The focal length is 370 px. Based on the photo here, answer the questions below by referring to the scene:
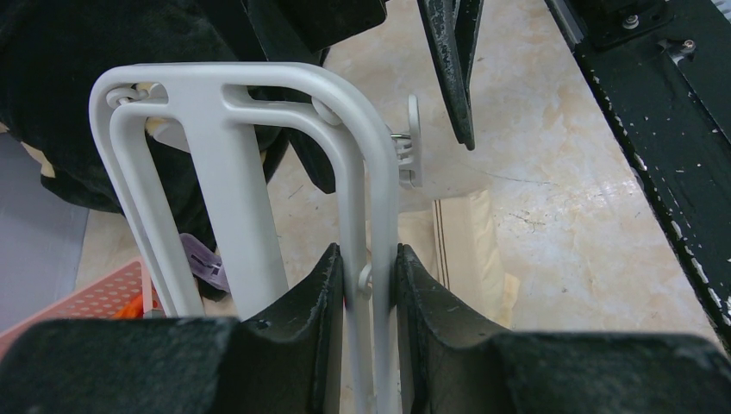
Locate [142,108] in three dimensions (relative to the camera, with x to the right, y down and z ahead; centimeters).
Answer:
(-8.4, -3.6, 13.6)

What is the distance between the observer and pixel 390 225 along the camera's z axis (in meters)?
0.116

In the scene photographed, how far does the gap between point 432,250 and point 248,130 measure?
0.261 metres

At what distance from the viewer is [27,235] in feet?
1.741

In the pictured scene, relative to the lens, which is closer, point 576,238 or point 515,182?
point 576,238

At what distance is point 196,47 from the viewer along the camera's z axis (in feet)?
1.262

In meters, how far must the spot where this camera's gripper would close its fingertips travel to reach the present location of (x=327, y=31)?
0.103

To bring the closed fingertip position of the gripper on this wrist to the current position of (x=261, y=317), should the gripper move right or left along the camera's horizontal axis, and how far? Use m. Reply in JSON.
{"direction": "left", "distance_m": 0.024}

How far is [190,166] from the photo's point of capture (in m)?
0.411

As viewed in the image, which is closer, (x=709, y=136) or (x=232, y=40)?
(x=232, y=40)

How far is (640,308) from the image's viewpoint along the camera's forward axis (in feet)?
0.936

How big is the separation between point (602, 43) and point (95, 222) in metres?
0.712

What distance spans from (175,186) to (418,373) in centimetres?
41.0

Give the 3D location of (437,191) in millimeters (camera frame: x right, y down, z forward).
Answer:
(67, -15, 380)

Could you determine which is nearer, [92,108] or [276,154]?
[92,108]

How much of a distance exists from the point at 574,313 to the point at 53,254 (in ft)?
2.267

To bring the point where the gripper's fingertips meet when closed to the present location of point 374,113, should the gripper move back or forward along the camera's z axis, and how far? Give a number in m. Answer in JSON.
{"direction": "back", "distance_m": 0.043}

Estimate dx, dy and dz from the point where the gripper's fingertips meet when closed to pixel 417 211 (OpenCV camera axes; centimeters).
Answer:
(4.7, -1.4, 23.1)

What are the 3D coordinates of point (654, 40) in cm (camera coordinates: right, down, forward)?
(26.8, -15.7, 34.8)

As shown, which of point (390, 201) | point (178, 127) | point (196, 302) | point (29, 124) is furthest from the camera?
point (29, 124)

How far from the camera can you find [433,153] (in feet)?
1.304

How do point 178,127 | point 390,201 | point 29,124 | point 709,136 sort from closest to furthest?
1. point 390,201
2. point 178,127
3. point 709,136
4. point 29,124

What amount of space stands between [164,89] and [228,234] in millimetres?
59

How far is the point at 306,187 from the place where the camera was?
44.2cm

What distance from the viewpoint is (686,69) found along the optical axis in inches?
12.90

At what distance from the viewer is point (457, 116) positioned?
122 millimetres

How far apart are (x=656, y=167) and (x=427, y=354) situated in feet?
1.135
